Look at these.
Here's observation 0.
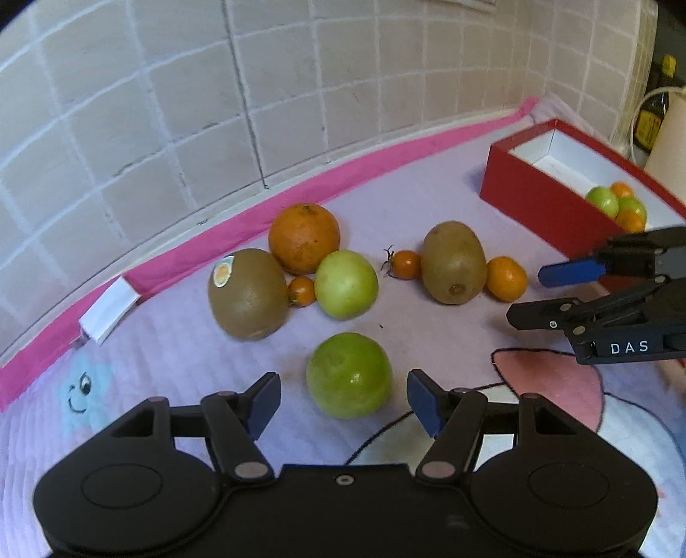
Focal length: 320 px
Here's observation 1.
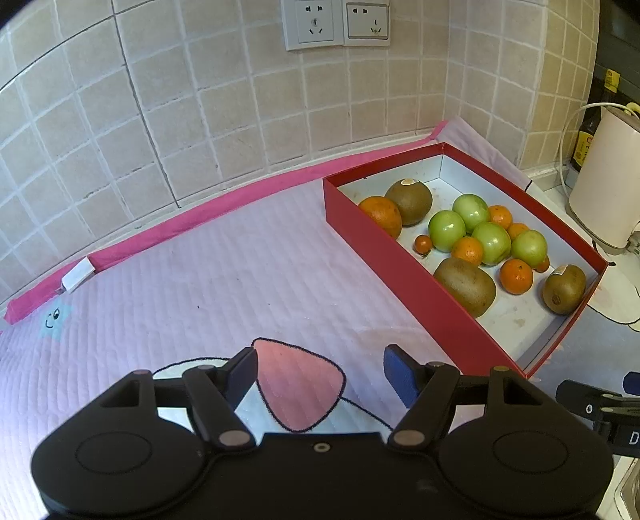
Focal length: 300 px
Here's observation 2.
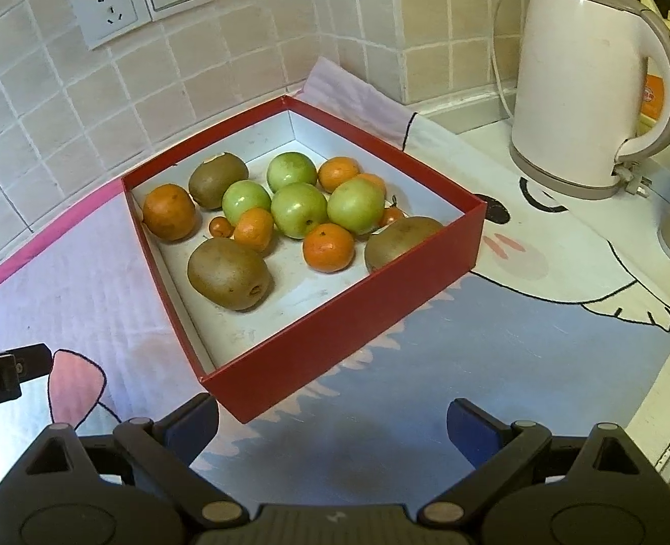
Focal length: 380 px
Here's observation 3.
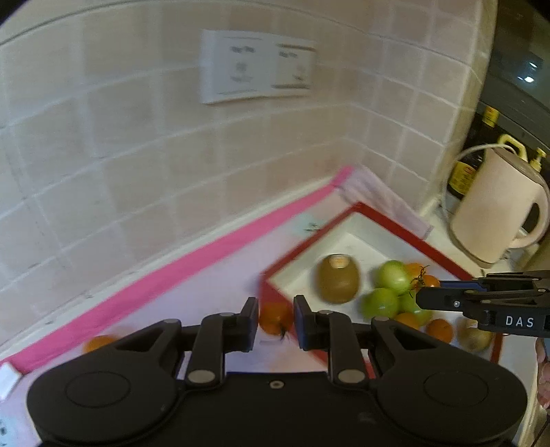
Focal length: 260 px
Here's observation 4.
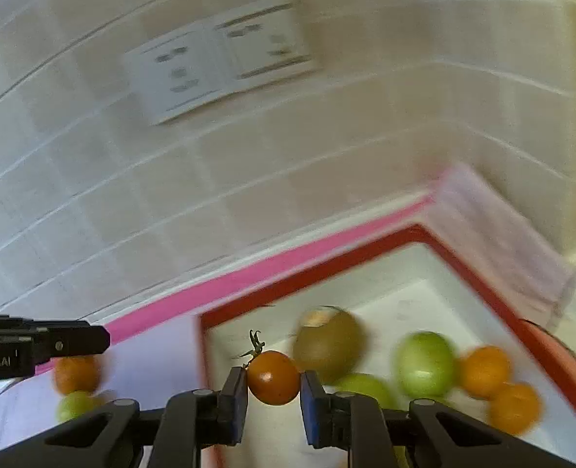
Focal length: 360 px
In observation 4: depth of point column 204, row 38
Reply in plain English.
It's roughly 12.4 inches from the lens.
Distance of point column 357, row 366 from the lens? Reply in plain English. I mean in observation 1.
Approximately 10.4 inches.
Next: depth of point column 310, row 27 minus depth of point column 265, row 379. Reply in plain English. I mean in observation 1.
Roughly 1.6 inches farther from the camera.
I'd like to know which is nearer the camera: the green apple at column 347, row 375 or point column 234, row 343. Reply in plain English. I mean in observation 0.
Should be the green apple at column 347, row 375.
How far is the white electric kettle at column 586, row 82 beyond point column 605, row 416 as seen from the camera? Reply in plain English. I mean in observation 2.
About 3.5 inches.
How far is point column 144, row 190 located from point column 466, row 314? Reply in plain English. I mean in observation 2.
I'd say 14.4 inches.
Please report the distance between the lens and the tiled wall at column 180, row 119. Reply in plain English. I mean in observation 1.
Roughly 12.8 inches.
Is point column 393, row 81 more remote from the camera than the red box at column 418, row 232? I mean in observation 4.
Yes.
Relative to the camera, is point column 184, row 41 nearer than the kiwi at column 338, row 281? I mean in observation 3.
Yes.
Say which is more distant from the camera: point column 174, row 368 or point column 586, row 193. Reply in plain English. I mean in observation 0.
I'd go with point column 586, row 193.
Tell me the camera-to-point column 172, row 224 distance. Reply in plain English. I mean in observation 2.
The camera is 13.7 inches from point column 172, row 224.
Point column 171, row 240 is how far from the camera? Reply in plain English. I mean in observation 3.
The camera is 12.8 inches from point column 171, row 240.
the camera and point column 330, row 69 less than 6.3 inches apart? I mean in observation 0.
No.
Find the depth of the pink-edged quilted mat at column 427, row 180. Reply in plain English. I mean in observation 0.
13.0 inches, roughly.
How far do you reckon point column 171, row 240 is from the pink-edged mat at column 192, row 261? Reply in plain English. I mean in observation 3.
Estimated: 1.6 inches.
